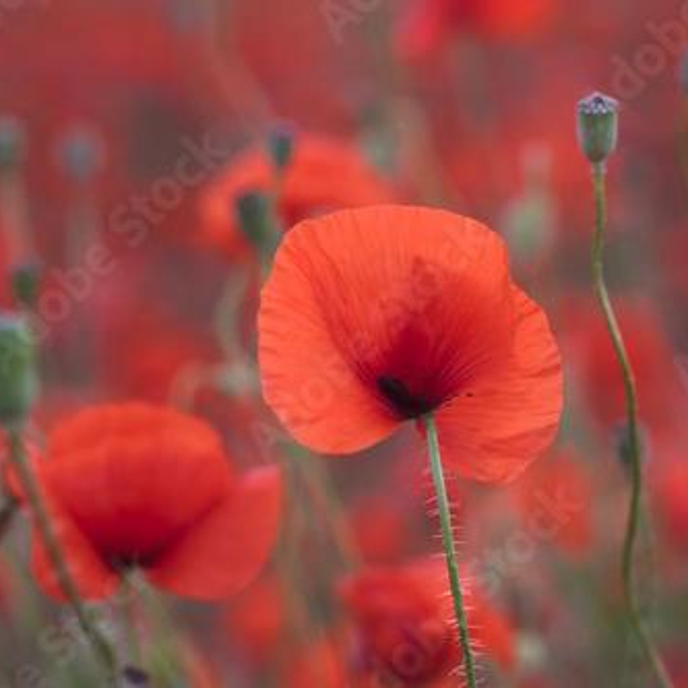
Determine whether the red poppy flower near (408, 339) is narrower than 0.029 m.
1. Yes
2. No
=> 2.
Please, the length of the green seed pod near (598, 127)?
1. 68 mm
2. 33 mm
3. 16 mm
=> 3.
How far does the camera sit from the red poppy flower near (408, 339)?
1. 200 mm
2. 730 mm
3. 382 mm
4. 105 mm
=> 3.
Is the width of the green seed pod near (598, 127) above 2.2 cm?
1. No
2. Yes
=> 1.
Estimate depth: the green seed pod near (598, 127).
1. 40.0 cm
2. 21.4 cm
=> 1.
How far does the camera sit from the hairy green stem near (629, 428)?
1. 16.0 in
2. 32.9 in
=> 1.
